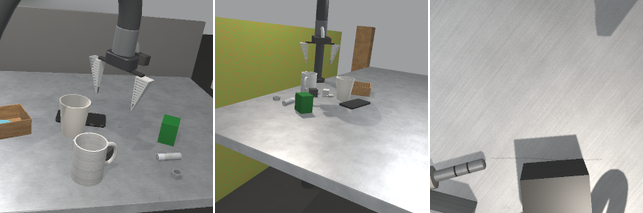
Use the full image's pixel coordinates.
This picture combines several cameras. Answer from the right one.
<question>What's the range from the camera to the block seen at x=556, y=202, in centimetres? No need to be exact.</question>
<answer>21 centimetres.</answer>
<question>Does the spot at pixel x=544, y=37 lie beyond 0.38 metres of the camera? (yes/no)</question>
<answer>No.</answer>
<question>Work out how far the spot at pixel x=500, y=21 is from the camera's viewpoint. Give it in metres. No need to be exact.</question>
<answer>0.23 metres.</answer>
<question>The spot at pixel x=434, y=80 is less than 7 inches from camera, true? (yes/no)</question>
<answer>No.</answer>
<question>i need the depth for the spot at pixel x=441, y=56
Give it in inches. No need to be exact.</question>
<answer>9 inches.</answer>
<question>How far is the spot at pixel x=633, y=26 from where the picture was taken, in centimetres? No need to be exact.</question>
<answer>23 centimetres.</answer>
